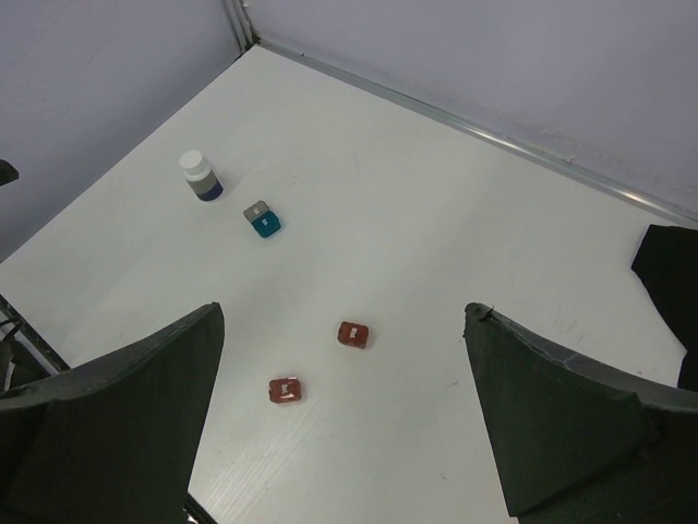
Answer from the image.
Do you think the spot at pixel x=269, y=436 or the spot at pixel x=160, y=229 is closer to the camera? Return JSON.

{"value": "spot at pixel x=269, y=436"}

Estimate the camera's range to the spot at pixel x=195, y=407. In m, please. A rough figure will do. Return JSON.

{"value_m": 0.12}

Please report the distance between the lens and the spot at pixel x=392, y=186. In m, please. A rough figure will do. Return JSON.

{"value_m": 0.72}

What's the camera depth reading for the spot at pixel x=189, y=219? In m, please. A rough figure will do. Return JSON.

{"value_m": 0.73}

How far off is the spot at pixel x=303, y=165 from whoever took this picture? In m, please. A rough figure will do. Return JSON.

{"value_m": 0.76}

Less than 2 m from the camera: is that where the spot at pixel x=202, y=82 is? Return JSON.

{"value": true}

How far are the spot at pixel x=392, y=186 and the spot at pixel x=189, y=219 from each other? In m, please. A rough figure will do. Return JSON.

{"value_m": 0.35}

